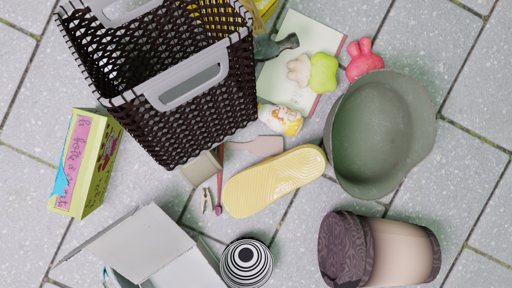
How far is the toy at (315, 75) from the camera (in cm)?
81.7
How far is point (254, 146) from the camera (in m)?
0.846
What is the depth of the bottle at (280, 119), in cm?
82.3
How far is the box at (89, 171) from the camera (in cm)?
77.8
